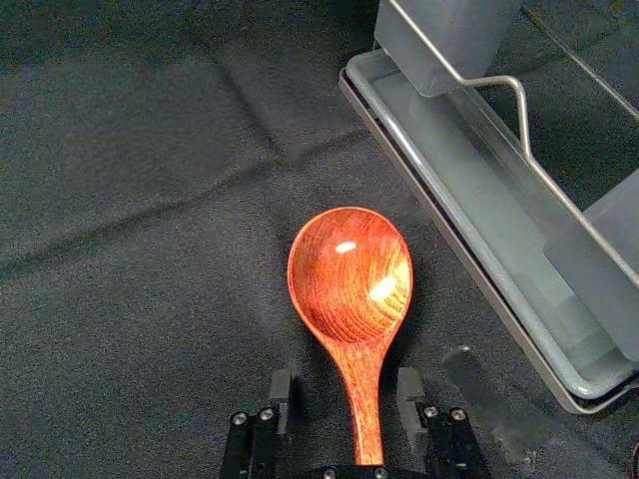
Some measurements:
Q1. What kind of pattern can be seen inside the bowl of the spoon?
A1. Wood grain lines

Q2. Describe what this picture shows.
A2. A glossy reddish-brown wooden spoon lies on a dark cloth between the black jaws of a gripper, with a grey tray and metal wire rack at the right.

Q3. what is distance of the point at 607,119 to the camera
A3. ~0.277 m

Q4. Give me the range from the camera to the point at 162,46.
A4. ~0.283 m

